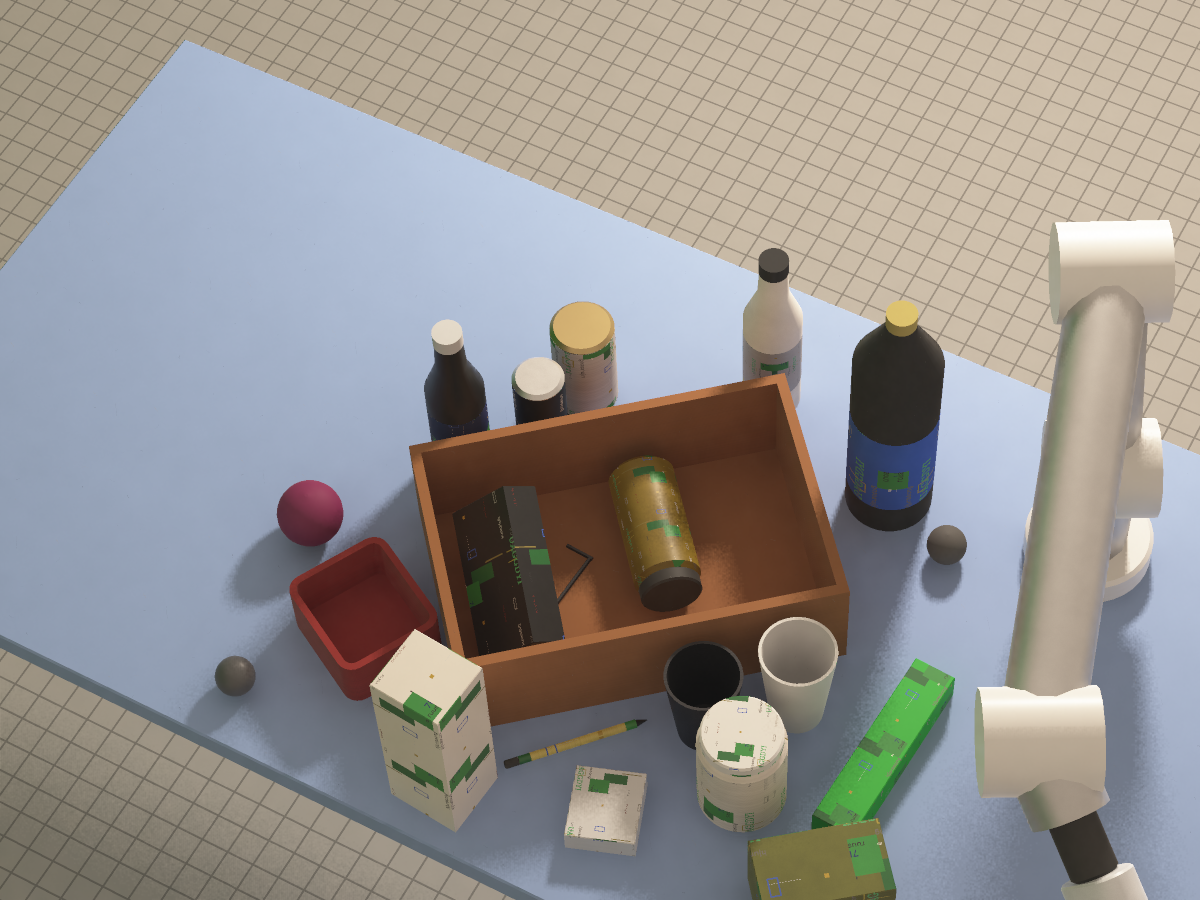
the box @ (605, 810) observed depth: 2.90 meters
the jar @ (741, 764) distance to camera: 2.81 meters
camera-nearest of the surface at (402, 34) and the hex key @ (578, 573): the hex key @ (578, 573)
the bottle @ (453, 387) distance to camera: 3.01 meters
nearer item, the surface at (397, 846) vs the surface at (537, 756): the surface at (537, 756)
